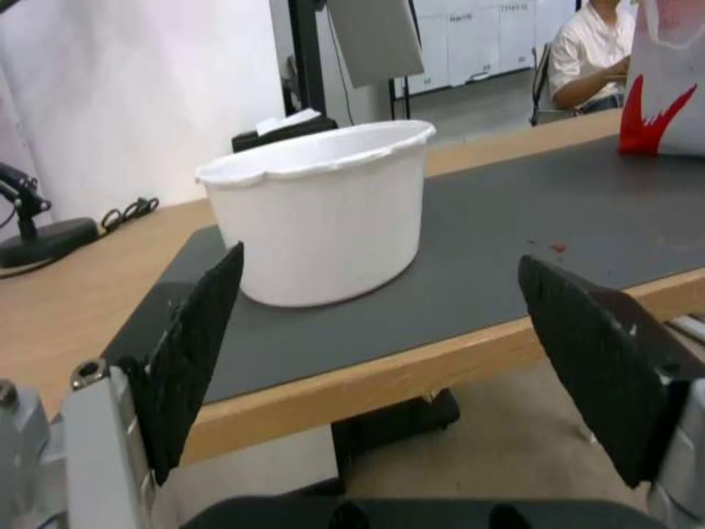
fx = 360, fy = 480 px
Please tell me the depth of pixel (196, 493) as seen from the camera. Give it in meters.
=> 1.047 meters.
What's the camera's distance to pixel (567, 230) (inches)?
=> 14.4 inches.
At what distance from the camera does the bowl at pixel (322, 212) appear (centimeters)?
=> 27.2 centimeters.
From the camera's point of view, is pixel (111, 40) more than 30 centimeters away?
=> Yes.
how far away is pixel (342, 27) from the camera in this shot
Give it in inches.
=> 74.3 inches.
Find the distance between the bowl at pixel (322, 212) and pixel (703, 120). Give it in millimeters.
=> 514 millimeters.
